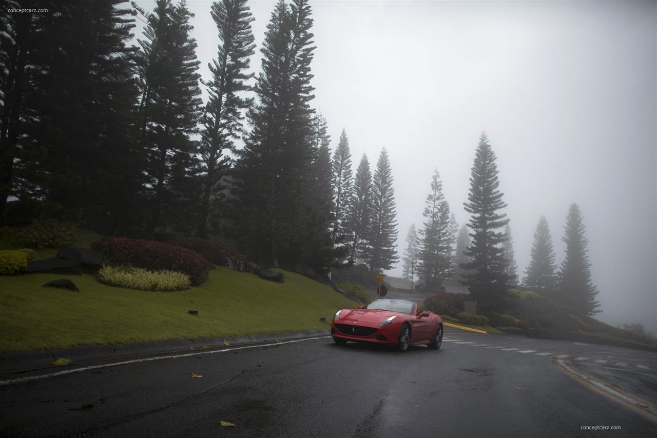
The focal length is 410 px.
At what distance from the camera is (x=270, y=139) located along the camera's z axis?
31.9 m

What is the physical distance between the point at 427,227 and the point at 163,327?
66.8 m

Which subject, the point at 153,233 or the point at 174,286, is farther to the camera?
the point at 153,233

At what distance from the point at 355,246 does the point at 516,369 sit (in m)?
57.0

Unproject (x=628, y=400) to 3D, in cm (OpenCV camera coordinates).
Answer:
(459, 278, 623)

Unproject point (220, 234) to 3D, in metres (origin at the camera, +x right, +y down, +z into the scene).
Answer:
(-9.29, 1.31, 35.19)

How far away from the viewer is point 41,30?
61.1 ft

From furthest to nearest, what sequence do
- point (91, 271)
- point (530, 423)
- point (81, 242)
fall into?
point (81, 242) > point (91, 271) > point (530, 423)

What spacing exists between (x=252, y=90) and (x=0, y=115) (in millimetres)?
20022

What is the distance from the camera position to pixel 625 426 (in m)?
4.68

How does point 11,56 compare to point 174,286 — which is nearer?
point 174,286

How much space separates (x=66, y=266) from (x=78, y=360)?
25.8 feet

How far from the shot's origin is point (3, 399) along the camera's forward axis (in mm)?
3777

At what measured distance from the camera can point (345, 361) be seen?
795 centimetres

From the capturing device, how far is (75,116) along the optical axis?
1825 centimetres

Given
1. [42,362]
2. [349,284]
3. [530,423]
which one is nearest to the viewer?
[530,423]

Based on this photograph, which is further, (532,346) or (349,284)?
(349,284)

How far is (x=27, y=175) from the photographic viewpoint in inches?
634

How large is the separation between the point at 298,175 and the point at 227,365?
27.5 meters

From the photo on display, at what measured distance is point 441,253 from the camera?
7019 centimetres

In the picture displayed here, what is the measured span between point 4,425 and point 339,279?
168ft

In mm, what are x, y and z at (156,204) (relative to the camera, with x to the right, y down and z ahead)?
(-10488, -894, 24875)

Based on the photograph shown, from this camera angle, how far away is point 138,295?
11.8 meters
